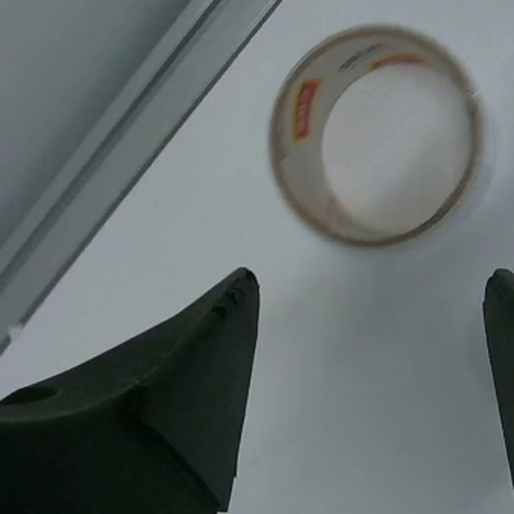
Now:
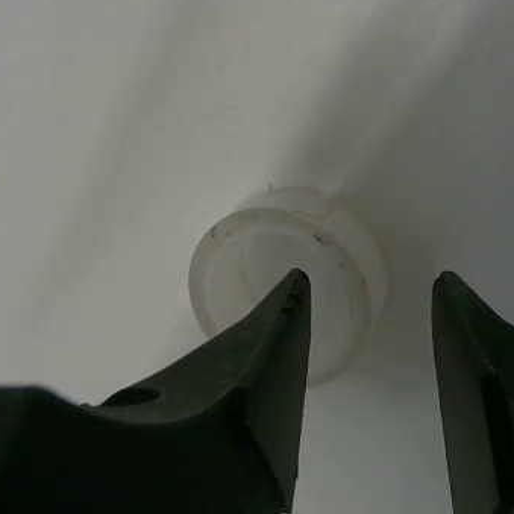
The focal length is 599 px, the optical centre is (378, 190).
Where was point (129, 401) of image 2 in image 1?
on the gripper
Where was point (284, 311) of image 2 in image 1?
on the gripper
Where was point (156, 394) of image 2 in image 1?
on the gripper
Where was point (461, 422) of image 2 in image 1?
on the gripper
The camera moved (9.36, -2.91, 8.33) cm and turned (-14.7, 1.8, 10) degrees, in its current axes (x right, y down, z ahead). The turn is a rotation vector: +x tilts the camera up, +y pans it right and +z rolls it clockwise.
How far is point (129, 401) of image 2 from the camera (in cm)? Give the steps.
Same point in image 1: it moves with the camera, so can't triangulate
Depth by eye ~ 7.2 cm
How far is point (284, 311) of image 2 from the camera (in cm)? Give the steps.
Same point in image 1: it moves with the camera, so can't triangulate
Depth by eye ~ 11.1 cm
